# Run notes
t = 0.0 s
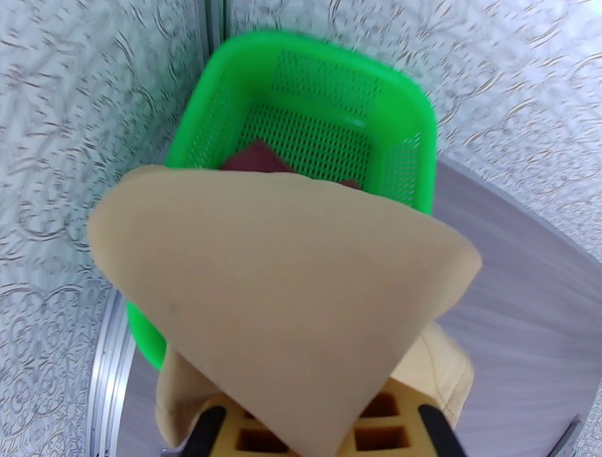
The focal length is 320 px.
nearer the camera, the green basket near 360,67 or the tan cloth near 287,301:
tan cloth
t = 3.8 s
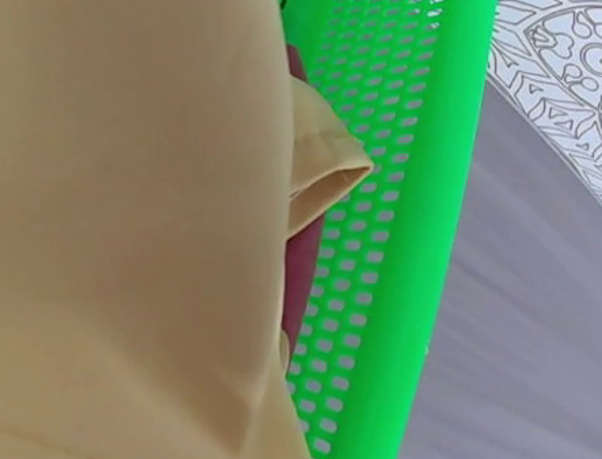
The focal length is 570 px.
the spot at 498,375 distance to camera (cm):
35.4
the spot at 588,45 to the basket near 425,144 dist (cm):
18.9
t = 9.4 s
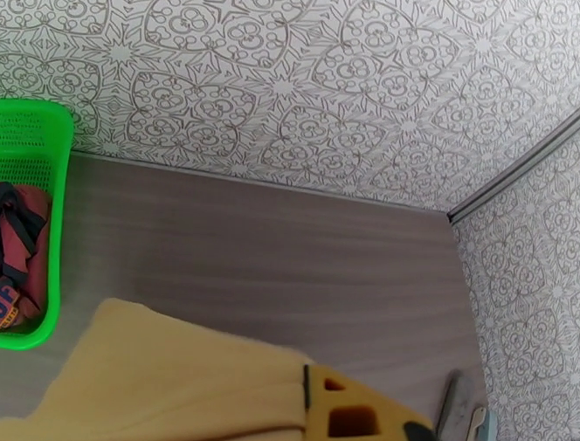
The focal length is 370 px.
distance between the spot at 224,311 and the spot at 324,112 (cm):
35.2
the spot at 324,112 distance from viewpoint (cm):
56.9
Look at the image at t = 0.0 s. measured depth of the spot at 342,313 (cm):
6.4
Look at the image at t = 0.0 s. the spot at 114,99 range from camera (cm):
22.7
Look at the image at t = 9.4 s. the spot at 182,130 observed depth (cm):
56.5
